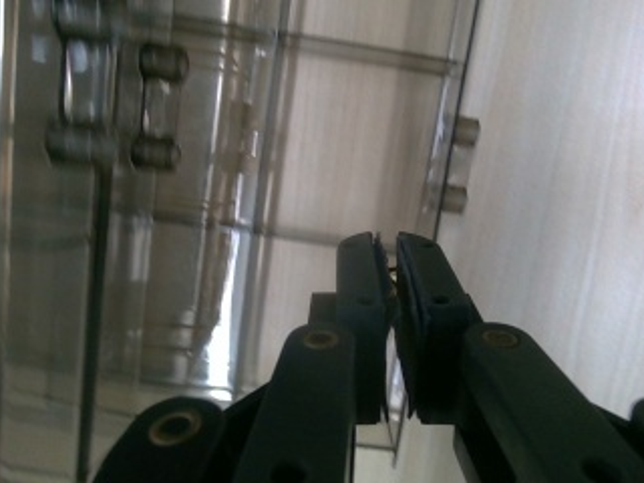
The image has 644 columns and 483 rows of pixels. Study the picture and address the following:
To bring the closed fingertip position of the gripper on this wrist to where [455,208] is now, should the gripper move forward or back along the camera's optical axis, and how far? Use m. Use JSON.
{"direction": "forward", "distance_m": 0.045}

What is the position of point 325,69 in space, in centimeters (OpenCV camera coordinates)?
(0.1, -6.8, 17.1)

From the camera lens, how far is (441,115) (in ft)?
0.565

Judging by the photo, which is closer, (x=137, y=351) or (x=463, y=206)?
(x=463, y=206)

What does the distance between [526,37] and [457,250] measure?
0.088 meters

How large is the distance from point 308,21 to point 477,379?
15.1cm

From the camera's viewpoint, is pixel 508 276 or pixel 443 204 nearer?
pixel 443 204

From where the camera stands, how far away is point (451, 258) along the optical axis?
0.590 feet

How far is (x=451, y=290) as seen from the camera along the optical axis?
3.19 inches

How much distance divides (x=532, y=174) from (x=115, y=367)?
0.194 m

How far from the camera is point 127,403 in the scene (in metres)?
0.195

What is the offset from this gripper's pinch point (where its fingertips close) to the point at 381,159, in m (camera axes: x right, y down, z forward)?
(0.009, -0.040, 0.063)

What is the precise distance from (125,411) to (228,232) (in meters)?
0.093

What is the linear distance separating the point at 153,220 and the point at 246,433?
13.6 centimetres

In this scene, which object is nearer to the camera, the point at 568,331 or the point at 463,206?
the point at 463,206

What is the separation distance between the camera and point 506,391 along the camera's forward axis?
58mm

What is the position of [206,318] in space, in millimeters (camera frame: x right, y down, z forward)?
(-49, 33, 188)

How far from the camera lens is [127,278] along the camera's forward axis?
0.612 feet

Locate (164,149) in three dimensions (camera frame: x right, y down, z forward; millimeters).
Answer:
(-45, -26, 127)

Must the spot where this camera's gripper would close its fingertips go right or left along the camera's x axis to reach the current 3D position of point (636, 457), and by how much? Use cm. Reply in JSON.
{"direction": "right", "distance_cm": 2.0}

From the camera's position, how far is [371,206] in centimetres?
17.8

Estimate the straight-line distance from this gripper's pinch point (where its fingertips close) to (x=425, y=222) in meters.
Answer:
0.073

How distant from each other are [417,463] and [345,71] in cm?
17.2

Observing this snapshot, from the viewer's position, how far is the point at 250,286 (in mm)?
185

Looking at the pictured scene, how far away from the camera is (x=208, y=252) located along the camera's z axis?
7.22 inches
